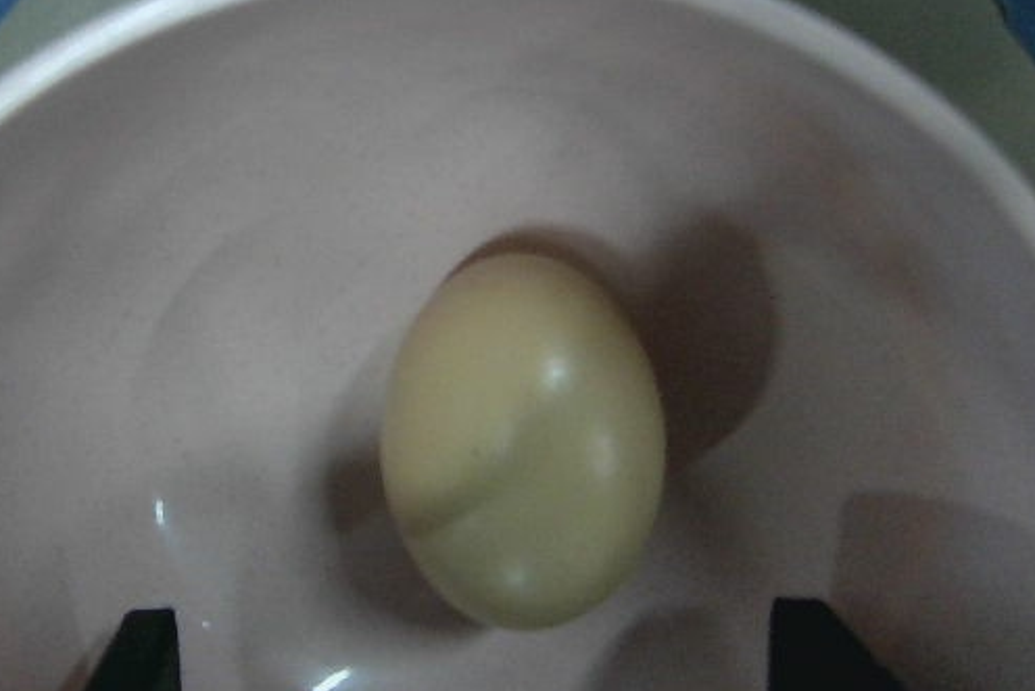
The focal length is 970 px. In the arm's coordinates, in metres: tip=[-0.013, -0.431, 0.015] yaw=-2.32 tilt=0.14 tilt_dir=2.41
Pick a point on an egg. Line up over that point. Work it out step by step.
Egg: at (522, 426)
Spot straight below the gripper: (461, 588)
Offset right in the picture ≈ 0.007 m
Offset up in the picture ≈ 0.042 m
Picture right, in the arm's axes = (cos(yaw), sin(yaw)) = (cos(-2.32), sin(-2.32)) = (-0.681, -0.732)
Picture up, in the arm's axes = (-sin(yaw), cos(yaw)) = (0.732, -0.681)
Move = offset right · picture right + offset up · picture up = 0.007 · (-0.681, -0.732) + 0.042 · (0.732, -0.681) = (0.026, -0.034) m
Goal = tip + move = (-0.013, -0.431) + (0.026, -0.034) = (0.013, -0.465) m
Length of the move = √(0.026² + (-0.034)²) = 0.043 m
Lined up before moving (within 0.02 m)? 0.043 ≥ 0.02, so no
